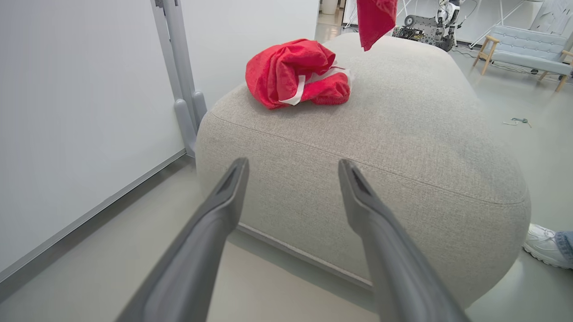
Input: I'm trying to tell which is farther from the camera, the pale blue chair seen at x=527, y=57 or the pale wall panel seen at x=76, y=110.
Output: pale blue chair
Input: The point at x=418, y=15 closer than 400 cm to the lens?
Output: yep
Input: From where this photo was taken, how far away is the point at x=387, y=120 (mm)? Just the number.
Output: 348
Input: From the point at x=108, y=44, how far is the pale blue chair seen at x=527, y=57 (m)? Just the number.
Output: 3.43
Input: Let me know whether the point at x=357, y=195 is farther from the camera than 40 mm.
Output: yep
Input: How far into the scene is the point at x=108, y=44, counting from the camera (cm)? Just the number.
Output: 43
